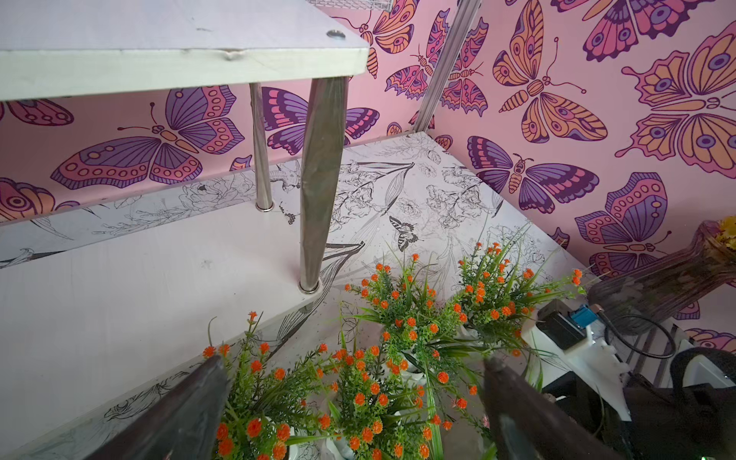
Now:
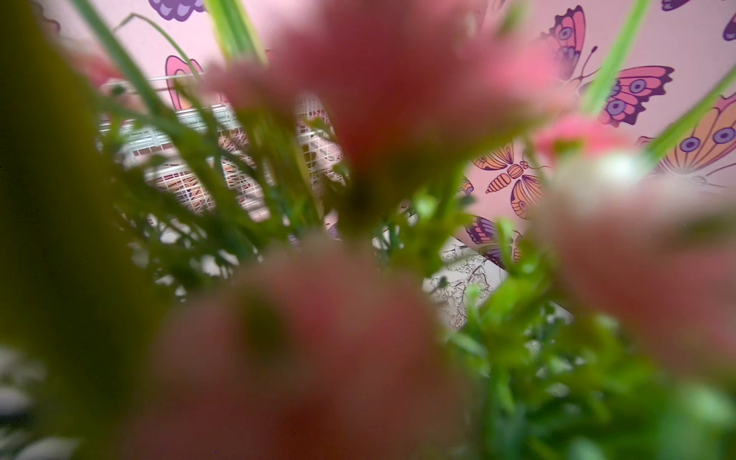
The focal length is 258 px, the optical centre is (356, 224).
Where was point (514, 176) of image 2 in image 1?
[532, 94]
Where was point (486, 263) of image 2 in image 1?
[481, 185]
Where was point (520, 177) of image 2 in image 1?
[538, 95]
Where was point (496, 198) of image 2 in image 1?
[508, 118]
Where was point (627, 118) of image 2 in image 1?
[670, 28]
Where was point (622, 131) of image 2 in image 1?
[659, 44]
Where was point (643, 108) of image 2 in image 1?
[690, 16]
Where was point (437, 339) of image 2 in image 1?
moved
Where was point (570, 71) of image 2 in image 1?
out of view
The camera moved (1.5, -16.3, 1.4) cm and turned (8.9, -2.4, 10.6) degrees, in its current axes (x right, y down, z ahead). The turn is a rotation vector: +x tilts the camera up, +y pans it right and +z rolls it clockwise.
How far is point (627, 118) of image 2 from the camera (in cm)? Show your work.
Match in image 1: (670, 28)
Lens distortion: small, but non-square pixels can throw off triangulation
Estimated depth ≈ 45.9 cm
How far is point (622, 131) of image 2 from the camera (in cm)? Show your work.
Match in image 1: (659, 44)
Lens distortion: small, but non-square pixels can throw off triangulation
Estimated depth ≈ 47.0 cm
